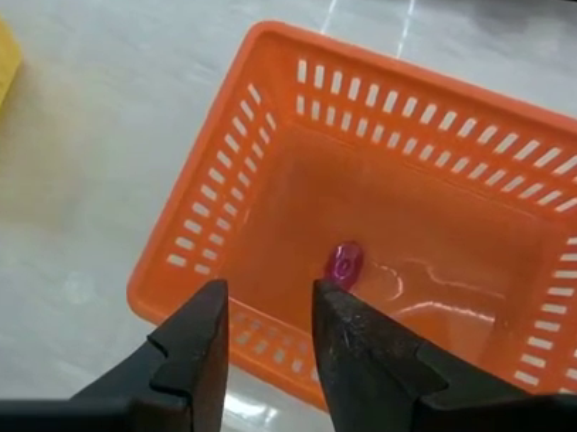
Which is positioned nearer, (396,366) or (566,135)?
(396,366)

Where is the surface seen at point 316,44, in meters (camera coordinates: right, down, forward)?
(0.009, -0.059, 0.163)

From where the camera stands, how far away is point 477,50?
0.222 metres

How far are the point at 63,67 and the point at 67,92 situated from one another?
15mm

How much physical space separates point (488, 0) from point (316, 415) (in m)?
0.203

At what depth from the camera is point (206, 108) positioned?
0.729 feet

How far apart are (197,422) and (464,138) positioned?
0.498ft

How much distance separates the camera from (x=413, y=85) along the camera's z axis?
16.3 cm

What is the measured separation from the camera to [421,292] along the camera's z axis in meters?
0.201

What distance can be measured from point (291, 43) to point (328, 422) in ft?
0.499

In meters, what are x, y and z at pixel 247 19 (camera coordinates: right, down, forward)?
(-0.021, -0.098, 0.230)

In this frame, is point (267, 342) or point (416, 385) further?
point (267, 342)

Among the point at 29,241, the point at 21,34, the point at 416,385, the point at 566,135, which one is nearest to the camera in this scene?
the point at 416,385

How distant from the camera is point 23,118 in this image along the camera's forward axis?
0.740 feet

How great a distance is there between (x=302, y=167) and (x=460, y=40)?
94 mm

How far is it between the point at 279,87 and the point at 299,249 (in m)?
0.070

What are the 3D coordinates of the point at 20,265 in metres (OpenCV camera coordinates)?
(-0.132, 0.024, 0.212)

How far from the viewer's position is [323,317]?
96 millimetres

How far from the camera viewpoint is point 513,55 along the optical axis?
22.1cm

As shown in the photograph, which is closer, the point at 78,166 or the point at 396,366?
the point at 396,366

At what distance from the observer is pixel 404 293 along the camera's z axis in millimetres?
201

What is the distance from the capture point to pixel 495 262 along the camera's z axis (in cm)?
20.2

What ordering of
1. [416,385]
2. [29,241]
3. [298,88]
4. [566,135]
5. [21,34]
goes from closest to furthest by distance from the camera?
[416,385] < [566,135] < [298,88] < [29,241] < [21,34]
